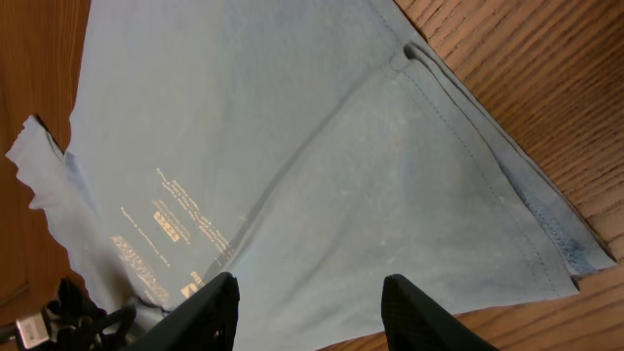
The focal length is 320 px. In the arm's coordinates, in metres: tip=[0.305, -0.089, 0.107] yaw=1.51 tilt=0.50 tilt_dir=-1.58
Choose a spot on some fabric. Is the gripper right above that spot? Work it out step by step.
Fabric: at (289, 157)
Where the gripper would land: (405, 158)
Offset right in the picture ≈ -0.082 m
Offset up in the picture ≈ -0.018 m
Picture right, in the arm's axes = (cos(yaw), sin(yaw)) = (cos(1.51), sin(1.51)) = (0.061, 0.998)
Picture up, in the arm's axes = (-sin(yaw), cos(yaw)) = (-0.998, 0.061)
Move = offset right × picture right + offset up × picture up = -0.082 × (0.061, 0.998) + (-0.018) × (-0.998, 0.061) = (0.013, -0.083) m
Goal = tip + move = (0.305, -0.089) + (0.013, -0.083) = (0.318, -0.172) m
Distance to move = √(0.013² + (-0.083)²) = 0.084 m
Lined up (within 0.02 m)? 0.084 ≥ 0.02, so no
